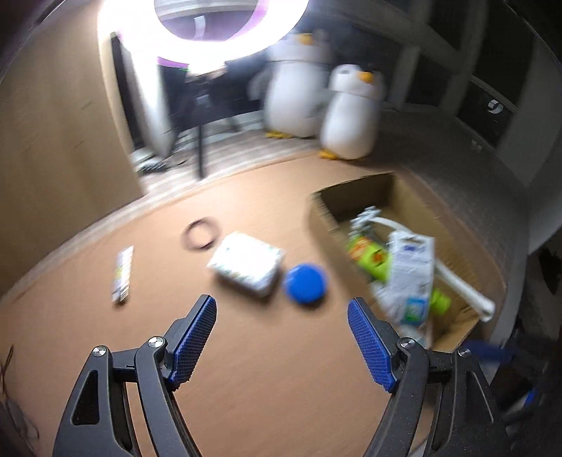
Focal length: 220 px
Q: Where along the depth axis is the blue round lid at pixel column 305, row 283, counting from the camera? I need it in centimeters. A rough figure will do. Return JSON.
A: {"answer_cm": 25}
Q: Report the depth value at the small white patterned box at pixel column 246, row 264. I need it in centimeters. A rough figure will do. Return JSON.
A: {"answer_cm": 25}
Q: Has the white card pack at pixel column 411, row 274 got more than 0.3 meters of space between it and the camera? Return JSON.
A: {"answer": false}
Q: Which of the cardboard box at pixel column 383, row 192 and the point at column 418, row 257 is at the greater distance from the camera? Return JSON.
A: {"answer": "cardboard box at pixel column 383, row 192"}
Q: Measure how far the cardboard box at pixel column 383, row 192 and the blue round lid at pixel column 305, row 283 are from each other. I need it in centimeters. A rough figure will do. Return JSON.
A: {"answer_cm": 22}
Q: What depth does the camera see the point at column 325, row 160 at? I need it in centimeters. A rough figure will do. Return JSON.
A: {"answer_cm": 42}
